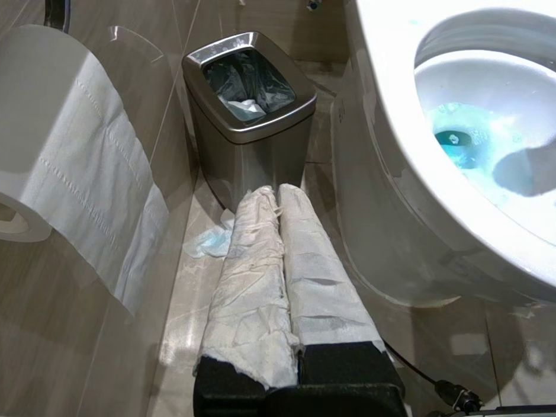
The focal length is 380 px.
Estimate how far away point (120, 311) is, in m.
0.53
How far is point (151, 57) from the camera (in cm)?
56.8
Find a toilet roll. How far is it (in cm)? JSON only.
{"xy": [37, 136], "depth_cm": 19.0}
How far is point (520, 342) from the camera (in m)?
0.72
